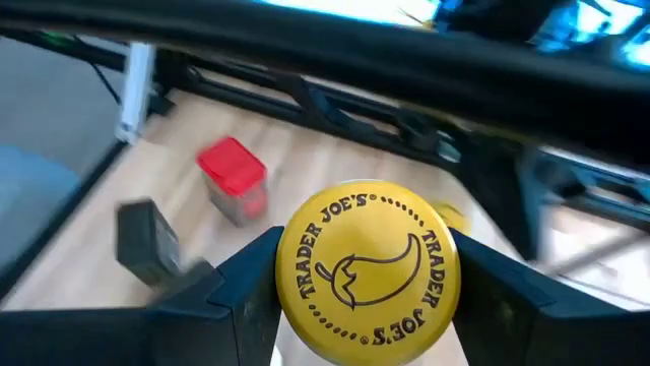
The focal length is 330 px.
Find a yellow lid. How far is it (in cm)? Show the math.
Location: (369, 265)
Opposite edges: (276, 272), (459, 272)
Span in the image = 459 − 276 = 183 px
Physical span ≈ 4.4 cm
Distance = focal length × physical span / span in the image = 330 × 4.4 / 183 = 7.9 cm
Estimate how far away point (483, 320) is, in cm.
7.5
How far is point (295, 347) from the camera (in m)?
0.326
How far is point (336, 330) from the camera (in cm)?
7.4
